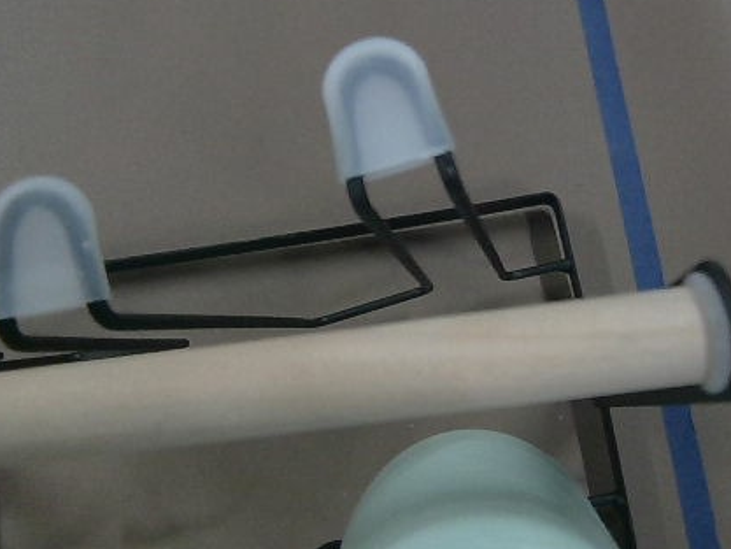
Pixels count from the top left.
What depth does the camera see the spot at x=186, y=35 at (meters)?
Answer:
0.332
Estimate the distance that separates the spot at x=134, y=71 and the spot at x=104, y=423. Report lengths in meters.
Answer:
0.246
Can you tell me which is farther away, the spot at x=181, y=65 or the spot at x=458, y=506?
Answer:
spot at x=181, y=65
